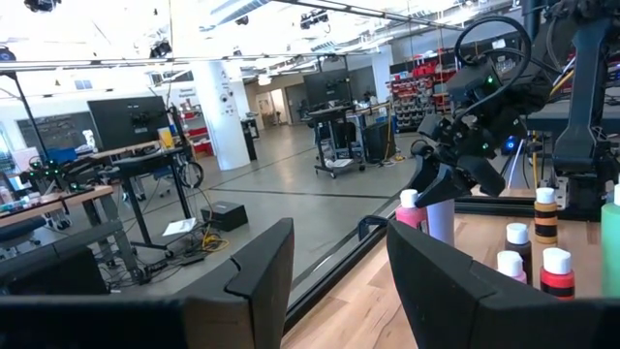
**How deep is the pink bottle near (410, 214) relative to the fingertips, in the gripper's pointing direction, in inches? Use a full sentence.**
The approach depth from the fingertips to the pink bottle near (410, 214) is about 13.6 inches.

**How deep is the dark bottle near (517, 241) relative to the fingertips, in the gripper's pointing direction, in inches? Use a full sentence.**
The approach depth from the fingertips to the dark bottle near (517, 241) is about 10.8 inches.

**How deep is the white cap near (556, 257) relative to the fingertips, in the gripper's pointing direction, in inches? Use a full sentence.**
The approach depth from the fingertips to the white cap near (556, 257) is about 8.7 inches.

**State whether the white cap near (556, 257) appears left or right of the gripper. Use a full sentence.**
In the photo, the white cap near (556, 257) is found to the right of the gripper.

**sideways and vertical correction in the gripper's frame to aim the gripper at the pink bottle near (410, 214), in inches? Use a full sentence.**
The alignment correction needed for the pink bottle near (410, 214) in the gripper's frame is 5.5 inches to the right and 6.6 inches down.

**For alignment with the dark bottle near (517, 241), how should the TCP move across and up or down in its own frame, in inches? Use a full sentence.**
The in-plane displacement from the gripper axis to the dark bottle near (517, 241) amounts to 10.6 inches to the right and 6.8 inches down.

